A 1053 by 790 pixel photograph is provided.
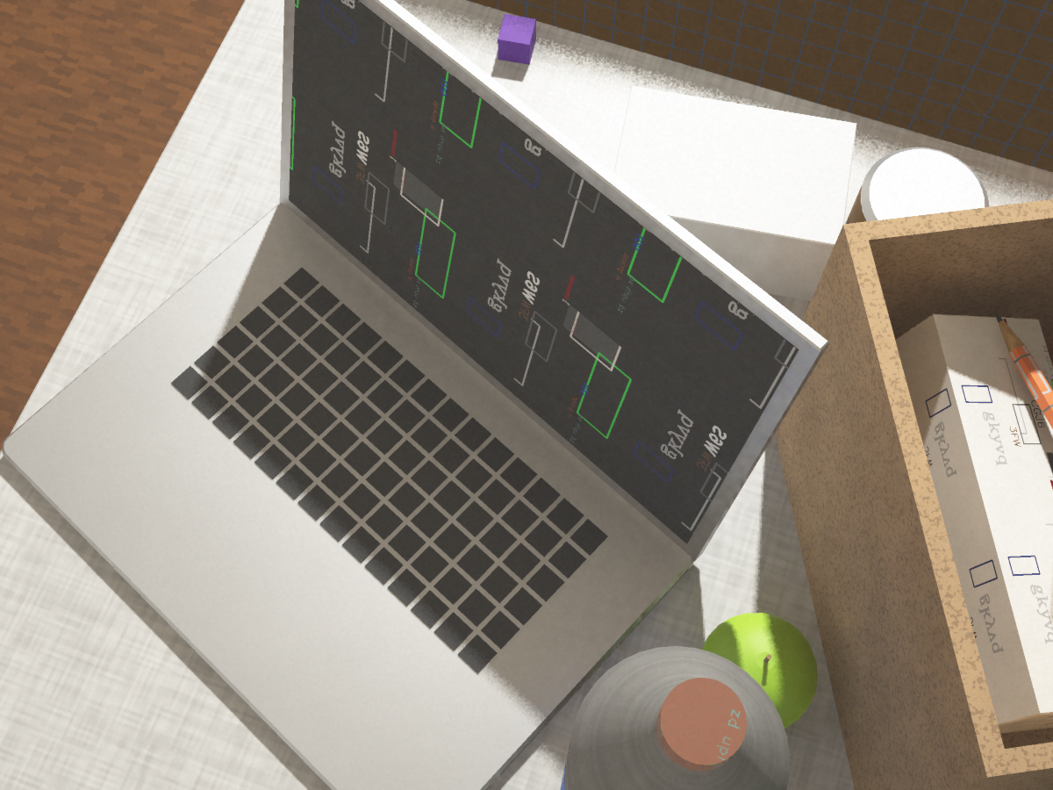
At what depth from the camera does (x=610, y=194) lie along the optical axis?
0.671 metres

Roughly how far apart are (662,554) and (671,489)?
0.050 m

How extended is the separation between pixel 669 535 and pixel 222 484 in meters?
0.269

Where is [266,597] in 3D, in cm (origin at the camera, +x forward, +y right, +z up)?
(80.4, -15.1, -11.7)

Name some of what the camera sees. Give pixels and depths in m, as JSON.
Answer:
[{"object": "laptop", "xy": [421, 417], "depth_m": 0.847}]

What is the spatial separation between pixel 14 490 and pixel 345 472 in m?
0.203

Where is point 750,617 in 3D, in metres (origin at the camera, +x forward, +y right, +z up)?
(0.762, 0.123, -0.122)

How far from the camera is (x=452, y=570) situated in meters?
0.809

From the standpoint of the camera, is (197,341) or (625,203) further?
(197,341)

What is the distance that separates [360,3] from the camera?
2.362 feet

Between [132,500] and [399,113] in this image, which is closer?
[399,113]

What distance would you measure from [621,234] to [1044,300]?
0.248m

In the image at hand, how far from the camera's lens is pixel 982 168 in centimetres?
93.3

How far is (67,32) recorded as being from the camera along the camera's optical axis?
2.052 meters

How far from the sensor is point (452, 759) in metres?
0.768

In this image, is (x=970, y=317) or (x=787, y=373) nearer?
(x=787, y=373)

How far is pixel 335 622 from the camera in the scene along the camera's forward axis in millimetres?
798

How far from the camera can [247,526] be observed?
820 millimetres
